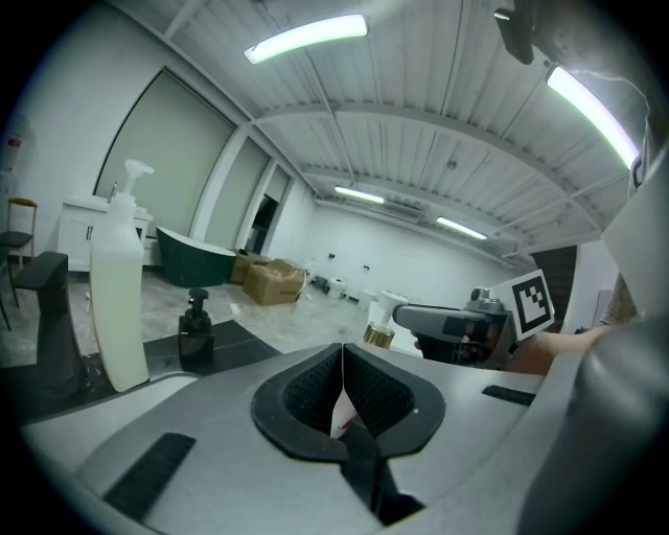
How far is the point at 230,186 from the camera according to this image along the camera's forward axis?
7.787ft

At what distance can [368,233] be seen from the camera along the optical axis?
14.957 ft

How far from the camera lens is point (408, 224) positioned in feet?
13.283

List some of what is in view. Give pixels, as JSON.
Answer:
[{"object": "tall white pump bottle", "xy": [116, 298]}, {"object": "small dark pump bottle", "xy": [194, 332]}]

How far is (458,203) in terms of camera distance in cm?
261.4

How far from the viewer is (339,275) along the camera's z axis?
4.715m

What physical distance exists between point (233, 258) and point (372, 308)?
7.471 ft

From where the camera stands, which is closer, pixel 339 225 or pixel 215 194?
pixel 215 194

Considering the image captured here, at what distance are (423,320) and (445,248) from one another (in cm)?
488.4

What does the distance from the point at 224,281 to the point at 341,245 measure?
129.03 inches

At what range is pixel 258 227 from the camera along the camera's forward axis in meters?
3.530

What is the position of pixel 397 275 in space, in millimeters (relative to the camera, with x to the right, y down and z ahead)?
(1660, 226, 4330)

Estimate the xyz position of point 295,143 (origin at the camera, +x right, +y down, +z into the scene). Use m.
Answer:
(-0.887, -2.511, 2.665)

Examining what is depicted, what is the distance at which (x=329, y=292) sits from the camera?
422.2 cm

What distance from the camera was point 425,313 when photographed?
0.553 ft

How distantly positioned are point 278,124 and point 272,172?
104.6cm

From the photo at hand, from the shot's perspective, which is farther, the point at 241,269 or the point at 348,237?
the point at 348,237
